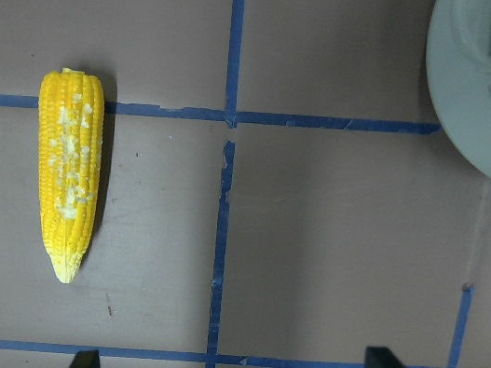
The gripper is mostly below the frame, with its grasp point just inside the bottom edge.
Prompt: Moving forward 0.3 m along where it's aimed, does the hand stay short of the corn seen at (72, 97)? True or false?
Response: False

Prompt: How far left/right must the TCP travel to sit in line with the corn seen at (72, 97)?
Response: Around 10.7 cm to the left.

